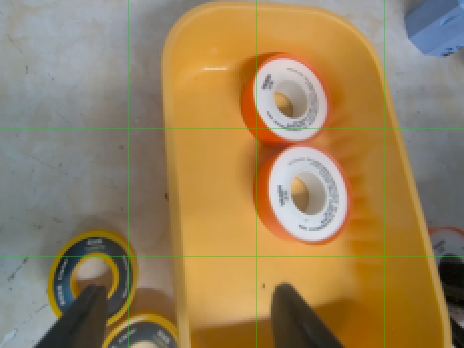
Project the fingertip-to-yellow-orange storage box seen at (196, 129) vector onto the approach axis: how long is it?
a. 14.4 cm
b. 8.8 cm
a

